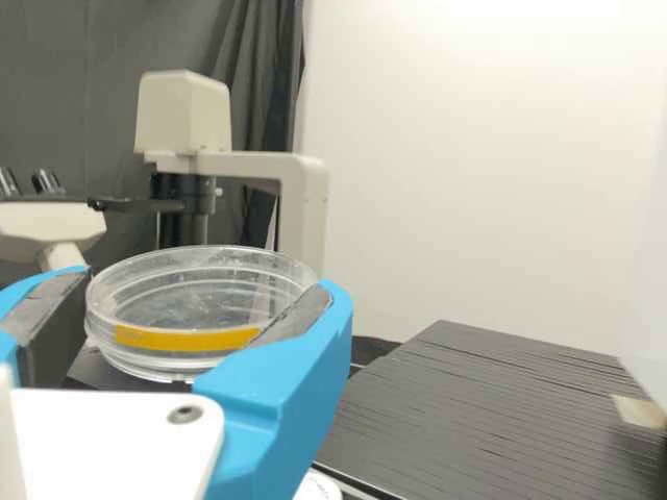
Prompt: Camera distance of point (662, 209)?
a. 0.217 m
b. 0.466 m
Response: b.

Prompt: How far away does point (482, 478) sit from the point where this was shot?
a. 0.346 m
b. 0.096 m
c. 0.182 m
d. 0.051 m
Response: a.

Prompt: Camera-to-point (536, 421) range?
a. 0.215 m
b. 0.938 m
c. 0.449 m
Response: c.

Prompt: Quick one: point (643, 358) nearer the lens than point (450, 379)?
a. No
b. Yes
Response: b.

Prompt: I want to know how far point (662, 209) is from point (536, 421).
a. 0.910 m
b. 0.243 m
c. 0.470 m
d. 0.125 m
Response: b.

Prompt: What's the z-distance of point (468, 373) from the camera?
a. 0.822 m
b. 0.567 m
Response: b.

